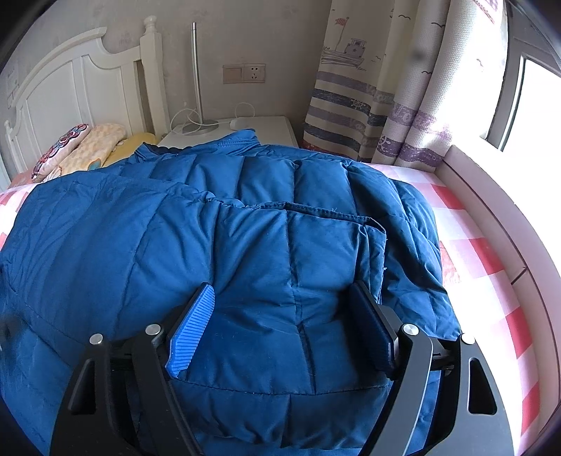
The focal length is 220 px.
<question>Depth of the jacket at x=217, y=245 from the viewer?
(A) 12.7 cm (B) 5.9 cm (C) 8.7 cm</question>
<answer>A</answer>
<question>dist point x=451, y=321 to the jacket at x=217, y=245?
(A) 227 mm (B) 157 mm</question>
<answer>B</answer>
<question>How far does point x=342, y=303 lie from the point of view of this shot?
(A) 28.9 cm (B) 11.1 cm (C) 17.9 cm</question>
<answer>B</answer>
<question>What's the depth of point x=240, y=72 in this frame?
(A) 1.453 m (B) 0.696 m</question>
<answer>B</answer>
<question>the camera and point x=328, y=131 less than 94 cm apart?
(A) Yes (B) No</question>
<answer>A</answer>
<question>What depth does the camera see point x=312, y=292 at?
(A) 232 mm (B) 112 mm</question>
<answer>B</answer>
